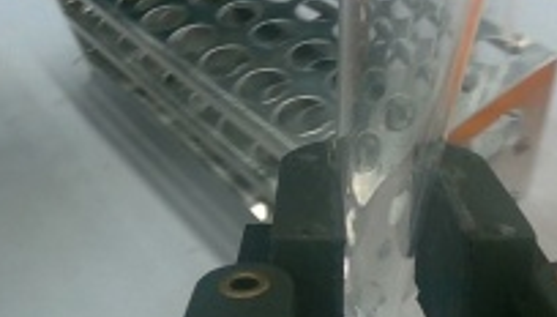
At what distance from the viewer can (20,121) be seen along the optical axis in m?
0.348

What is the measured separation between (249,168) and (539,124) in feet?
0.370

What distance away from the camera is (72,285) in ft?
0.847

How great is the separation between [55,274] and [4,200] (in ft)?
0.204

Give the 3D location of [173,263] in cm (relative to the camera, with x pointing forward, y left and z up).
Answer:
(25.7, 4.4, -4.5)

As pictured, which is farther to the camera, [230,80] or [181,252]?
[181,252]

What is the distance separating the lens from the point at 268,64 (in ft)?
0.729

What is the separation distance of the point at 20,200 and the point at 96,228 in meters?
0.049

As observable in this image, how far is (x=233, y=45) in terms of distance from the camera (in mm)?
236

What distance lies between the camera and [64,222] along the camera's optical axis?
28.6 centimetres

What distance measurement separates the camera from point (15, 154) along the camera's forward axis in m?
0.328

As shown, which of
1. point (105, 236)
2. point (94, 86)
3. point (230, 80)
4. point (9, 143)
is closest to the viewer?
point (230, 80)

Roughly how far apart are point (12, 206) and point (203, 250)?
0.344 ft

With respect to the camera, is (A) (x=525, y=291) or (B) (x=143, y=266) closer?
(A) (x=525, y=291)

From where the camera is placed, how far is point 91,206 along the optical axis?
291 mm

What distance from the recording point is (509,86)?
196 mm

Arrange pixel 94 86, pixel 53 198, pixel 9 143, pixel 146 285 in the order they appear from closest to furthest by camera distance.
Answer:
1. pixel 146 285
2. pixel 53 198
3. pixel 9 143
4. pixel 94 86

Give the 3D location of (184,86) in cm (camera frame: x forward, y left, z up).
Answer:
(23.6, 3.6, 2.8)

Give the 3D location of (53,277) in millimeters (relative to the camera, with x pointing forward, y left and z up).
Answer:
(263, 97, -52)

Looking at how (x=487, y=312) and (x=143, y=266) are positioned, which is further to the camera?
(x=143, y=266)

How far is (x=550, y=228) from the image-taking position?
0.779 feet

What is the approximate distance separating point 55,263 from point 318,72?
0.479 feet
